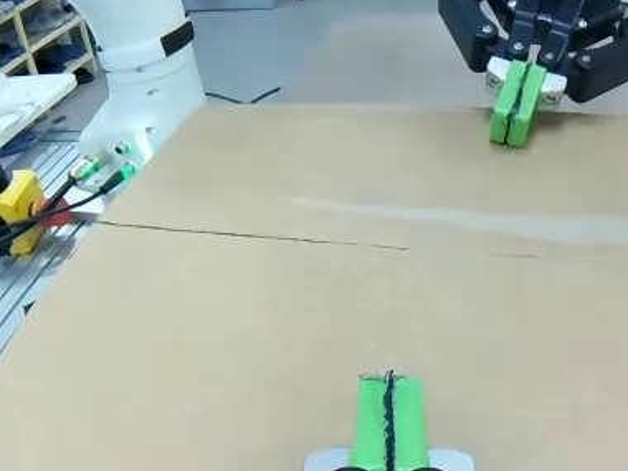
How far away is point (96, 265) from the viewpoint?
9.68 inches

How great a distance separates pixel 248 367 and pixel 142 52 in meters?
0.547

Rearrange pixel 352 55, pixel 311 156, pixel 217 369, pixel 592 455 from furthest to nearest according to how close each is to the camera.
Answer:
pixel 352 55 > pixel 311 156 > pixel 217 369 > pixel 592 455

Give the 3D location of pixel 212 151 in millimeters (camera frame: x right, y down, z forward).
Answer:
(-53, -44, 310)

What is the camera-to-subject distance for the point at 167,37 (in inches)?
25.68

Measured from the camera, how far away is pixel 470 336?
0.180 metres

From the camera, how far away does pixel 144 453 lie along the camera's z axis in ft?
0.550

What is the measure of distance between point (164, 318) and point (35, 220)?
21.66 inches

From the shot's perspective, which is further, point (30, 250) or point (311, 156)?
point (30, 250)

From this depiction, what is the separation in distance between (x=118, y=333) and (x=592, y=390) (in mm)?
161

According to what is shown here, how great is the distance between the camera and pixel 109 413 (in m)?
0.181

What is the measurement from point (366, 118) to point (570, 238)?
136mm

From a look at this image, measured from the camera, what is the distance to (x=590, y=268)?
0.194 metres

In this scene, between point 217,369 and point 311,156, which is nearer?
point 217,369

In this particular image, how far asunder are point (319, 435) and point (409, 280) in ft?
0.226

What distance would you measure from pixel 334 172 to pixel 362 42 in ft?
1.541

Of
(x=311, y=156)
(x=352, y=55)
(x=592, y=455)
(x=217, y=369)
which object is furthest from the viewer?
(x=352, y=55)

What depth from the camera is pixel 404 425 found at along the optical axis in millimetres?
116

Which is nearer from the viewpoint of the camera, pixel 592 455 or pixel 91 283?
pixel 592 455

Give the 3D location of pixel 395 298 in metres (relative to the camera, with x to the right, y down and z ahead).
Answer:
(0.027, 0.021, 0.201)

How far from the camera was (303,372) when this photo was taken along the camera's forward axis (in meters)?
0.183

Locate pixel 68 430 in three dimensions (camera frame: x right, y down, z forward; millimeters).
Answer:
(-80, 63, 178)

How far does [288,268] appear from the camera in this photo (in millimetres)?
225
